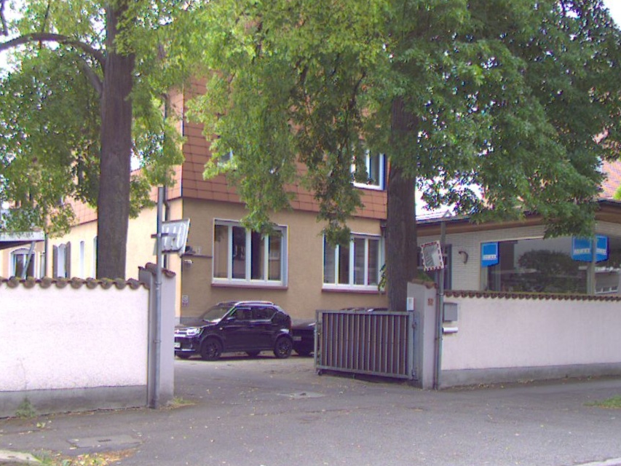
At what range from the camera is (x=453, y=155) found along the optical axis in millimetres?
10759

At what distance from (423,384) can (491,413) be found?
2.99 m

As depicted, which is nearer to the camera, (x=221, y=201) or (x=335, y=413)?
(x=335, y=413)

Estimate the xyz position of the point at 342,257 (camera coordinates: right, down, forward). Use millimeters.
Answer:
(1183, 931, 28676)

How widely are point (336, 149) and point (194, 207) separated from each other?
503 centimetres

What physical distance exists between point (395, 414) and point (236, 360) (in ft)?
24.7

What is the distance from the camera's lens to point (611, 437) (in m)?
9.02

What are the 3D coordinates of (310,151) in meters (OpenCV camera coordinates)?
(-0.07, -1.92, 18.20)

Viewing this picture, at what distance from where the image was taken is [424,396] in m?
11.7

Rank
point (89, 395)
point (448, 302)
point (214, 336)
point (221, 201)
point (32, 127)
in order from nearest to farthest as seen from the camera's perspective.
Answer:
point (89, 395), point (32, 127), point (448, 302), point (214, 336), point (221, 201)

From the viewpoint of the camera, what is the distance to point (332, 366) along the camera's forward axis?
15141 millimetres

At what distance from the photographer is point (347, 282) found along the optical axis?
25243 mm

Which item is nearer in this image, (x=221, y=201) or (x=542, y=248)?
(x=221, y=201)

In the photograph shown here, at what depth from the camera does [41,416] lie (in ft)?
27.8

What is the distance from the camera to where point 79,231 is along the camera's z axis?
27.1 m

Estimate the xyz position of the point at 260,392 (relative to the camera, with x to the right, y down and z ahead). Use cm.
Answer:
(-79, 242, 1118)

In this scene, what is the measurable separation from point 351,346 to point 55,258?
61.1 ft

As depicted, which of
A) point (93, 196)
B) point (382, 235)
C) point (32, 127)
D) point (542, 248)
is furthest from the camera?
point (542, 248)

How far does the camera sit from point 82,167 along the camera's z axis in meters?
12.6

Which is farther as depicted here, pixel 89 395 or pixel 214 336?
pixel 214 336

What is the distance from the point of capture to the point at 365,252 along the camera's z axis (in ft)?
87.1

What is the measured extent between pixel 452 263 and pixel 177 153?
1093cm

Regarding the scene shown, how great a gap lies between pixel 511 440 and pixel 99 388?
17.2ft
